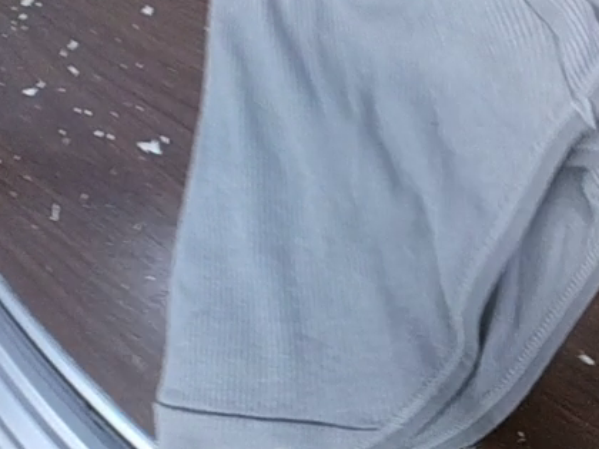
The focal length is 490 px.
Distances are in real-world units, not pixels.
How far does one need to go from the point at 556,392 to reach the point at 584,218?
54 mm

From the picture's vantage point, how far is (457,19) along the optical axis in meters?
0.134

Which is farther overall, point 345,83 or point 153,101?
point 153,101

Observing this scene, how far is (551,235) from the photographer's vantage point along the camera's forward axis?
130 mm

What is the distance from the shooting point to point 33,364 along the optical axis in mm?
218

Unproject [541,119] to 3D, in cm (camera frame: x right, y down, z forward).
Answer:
(6.6, -2.9, 12.0)

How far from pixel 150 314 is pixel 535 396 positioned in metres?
0.143

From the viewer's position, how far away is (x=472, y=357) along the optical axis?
0.135 metres

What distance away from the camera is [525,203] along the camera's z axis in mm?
123

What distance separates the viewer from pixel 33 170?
8.74 inches

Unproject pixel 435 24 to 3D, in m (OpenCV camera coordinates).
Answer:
(0.042, -0.063, 0.139)

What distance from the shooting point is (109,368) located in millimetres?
193

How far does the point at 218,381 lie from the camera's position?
160 millimetres

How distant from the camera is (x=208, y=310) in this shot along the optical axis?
16.8 centimetres

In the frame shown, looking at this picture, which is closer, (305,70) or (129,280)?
(305,70)

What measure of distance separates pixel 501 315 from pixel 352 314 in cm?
4.6

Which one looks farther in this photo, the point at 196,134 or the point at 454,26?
the point at 196,134

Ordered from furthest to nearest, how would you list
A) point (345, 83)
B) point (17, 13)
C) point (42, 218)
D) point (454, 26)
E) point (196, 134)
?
point (17, 13) > point (42, 218) > point (196, 134) > point (345, 83) > point (454, 26)

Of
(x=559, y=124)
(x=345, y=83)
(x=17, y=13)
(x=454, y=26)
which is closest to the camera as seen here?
(x=559, y=124)

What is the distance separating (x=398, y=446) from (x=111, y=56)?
20.1 cm

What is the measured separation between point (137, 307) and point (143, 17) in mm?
127

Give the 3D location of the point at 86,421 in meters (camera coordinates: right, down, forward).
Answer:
(-0.105, 0.094, 0.207)
